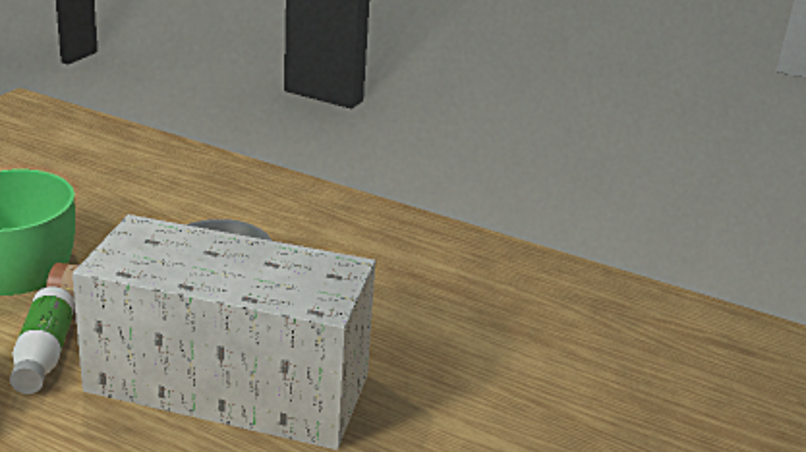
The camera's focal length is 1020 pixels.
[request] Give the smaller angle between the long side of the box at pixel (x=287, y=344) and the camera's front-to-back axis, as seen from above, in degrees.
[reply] Approximately 80 degrees
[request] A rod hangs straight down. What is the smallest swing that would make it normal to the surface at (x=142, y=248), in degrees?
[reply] Approximately 0 degrees
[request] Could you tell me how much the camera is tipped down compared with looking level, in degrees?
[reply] Approximately 30 degrees
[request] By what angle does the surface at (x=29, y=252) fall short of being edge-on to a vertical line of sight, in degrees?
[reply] Approximately 4 degrees
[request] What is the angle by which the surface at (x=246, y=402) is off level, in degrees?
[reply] Approximately 90 degrees
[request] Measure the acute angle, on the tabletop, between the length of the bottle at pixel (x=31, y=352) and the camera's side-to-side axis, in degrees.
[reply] Approximately 85 degrees
